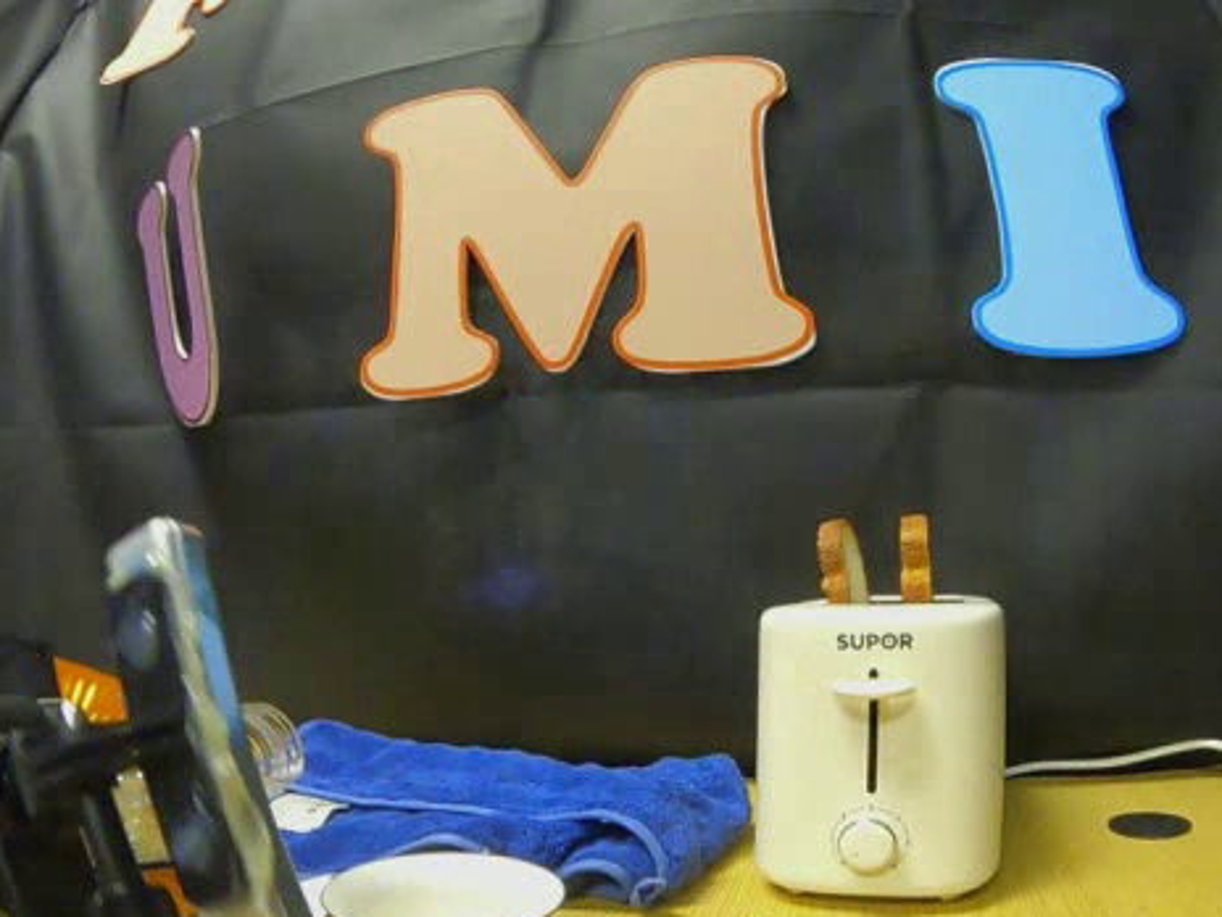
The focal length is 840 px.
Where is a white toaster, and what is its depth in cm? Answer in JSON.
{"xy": [883, 670], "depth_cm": 38.6}
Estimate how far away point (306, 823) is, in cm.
45.6
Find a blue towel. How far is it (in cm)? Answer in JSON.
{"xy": [625, 828], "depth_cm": 43.5}
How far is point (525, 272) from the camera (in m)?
0.627
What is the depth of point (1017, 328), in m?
0.564
